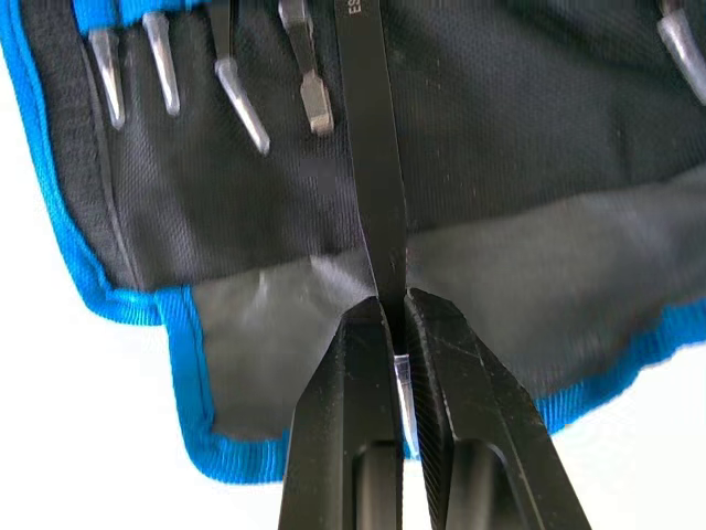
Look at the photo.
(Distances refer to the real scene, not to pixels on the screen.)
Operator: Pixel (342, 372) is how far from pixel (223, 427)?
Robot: 2.8 inches
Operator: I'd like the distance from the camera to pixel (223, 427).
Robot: 4.8 inches
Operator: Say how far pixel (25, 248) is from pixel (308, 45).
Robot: 3.8 inches
